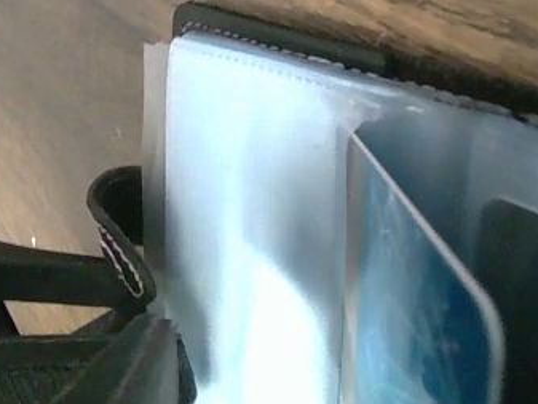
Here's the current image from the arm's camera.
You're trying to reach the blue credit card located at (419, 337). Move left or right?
right

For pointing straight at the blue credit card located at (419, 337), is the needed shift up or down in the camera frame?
up

